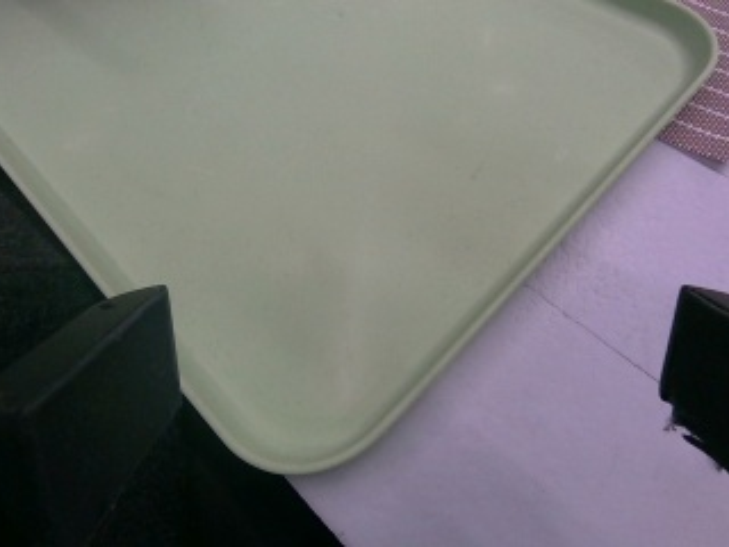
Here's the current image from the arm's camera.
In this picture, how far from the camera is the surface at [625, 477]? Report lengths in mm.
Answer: 152
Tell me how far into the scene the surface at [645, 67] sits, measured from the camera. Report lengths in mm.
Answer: 221
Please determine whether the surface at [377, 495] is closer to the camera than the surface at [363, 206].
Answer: yes
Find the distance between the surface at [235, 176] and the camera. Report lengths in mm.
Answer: 221
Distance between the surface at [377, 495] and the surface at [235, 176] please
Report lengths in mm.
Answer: 144
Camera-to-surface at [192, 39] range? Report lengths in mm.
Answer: 267
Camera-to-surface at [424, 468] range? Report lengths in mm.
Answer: 159
